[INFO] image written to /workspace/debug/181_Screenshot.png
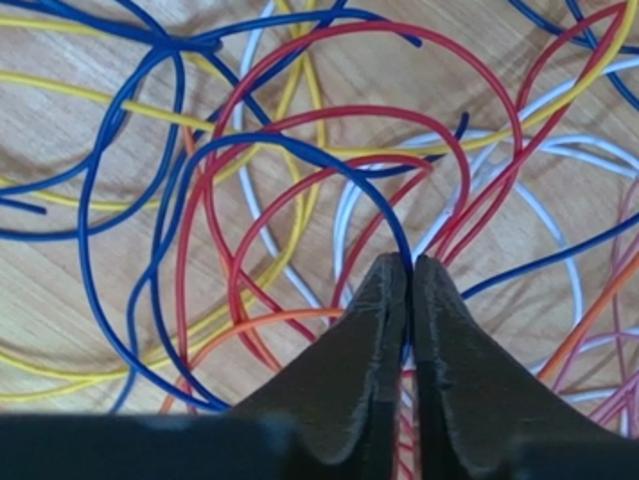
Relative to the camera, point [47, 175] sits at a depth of 195 millimeters.
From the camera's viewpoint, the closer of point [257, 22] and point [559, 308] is point [257, 22].
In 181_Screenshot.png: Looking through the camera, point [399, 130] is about 185 millimeters away.
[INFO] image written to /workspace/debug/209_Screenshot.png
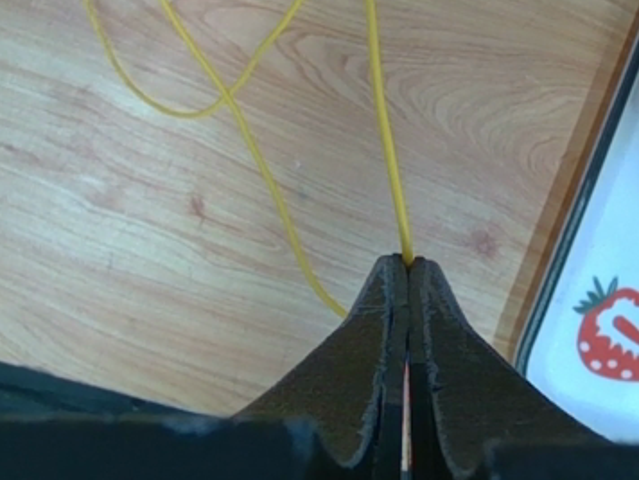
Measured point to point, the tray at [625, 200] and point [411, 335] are 296 millimeters apart.
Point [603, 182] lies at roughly 359 millimeters from the camera.
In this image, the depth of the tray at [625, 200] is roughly 363 millimeters.
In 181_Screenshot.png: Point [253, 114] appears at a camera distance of 185 millimeters.
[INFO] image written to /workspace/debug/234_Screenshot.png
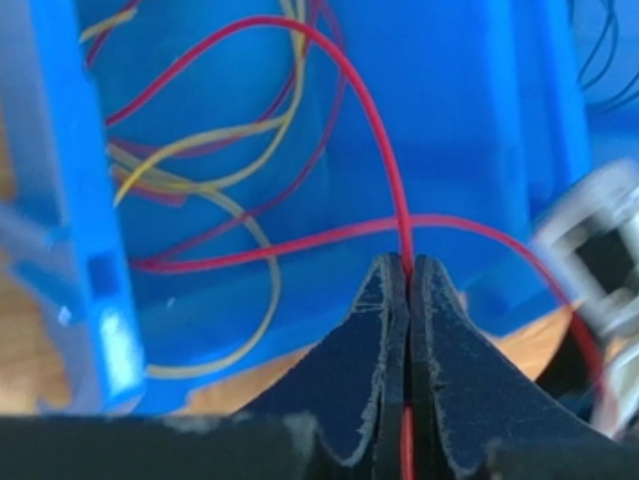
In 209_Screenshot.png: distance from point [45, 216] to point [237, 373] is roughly 106 millimeters
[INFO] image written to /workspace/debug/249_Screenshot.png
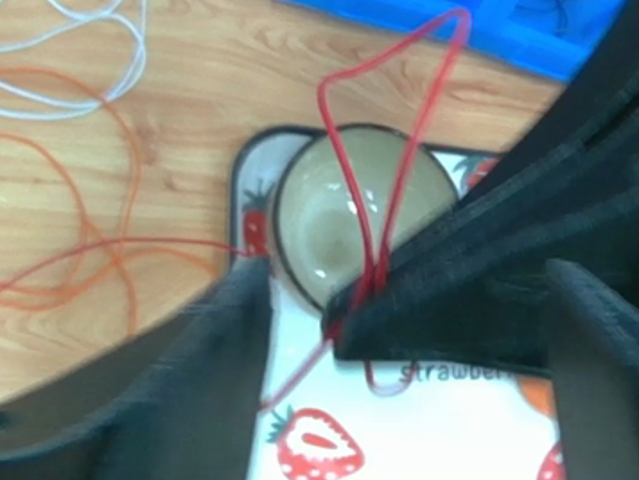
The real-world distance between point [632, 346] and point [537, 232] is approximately 73 millimeters.
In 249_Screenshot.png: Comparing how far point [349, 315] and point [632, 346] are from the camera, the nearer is point [632, 346].
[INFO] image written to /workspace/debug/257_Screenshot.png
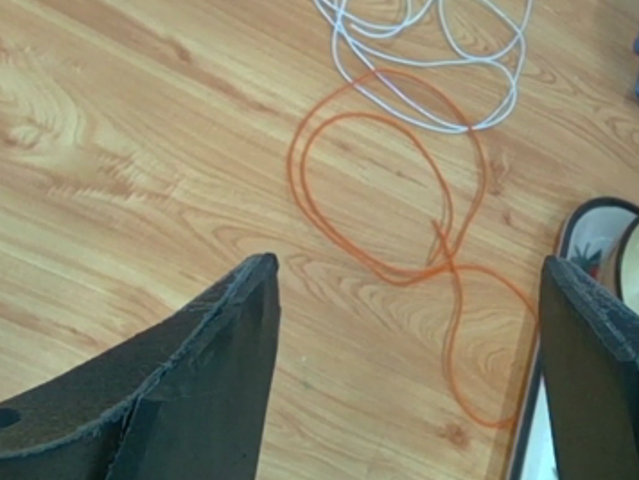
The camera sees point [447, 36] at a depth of 526 millimeters.
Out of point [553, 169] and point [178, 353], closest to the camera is point [178, 353].
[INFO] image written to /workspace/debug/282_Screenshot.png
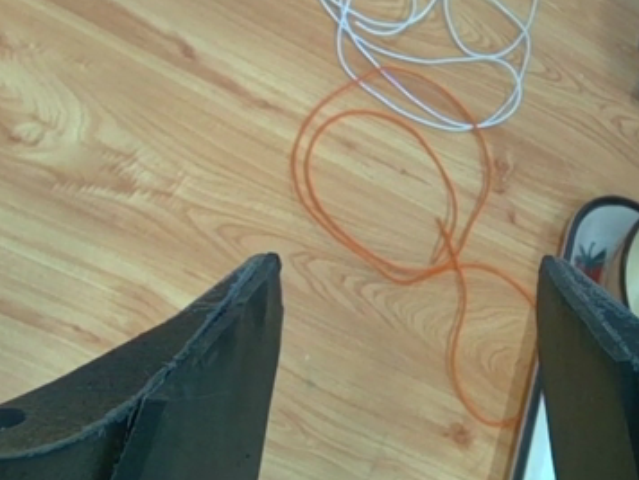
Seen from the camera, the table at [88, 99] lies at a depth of 441 millimeters.
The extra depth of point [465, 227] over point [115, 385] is 383 millimeters.
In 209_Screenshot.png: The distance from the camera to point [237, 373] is 360 millimeters.
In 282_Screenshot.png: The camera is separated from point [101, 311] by 405 millimeters.
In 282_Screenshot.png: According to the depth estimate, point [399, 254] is 458 millimeters from the camera.
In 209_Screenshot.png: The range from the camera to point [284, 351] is 360 millimeters.
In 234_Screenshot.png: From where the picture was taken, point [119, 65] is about 294 millimeters away.
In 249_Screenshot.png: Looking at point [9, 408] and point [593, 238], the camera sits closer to point [9, 408].
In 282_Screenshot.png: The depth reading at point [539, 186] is 501 millimeters.
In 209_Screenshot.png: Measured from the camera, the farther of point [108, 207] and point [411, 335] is point [108, 207].
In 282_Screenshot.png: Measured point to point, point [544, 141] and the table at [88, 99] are 291 millimeters apart.
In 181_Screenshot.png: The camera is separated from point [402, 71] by 179 millimeters.
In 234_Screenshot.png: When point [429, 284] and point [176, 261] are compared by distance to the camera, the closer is point [429, 284].
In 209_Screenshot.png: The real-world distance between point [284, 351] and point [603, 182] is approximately 170 millimeters.
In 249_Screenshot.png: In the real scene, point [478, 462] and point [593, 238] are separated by 405 millimeters, point to point.
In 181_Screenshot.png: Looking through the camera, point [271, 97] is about 183 millimeters away.
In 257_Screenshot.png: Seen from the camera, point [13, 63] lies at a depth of 439 millimeters.
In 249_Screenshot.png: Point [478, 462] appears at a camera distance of 538 millimeters.
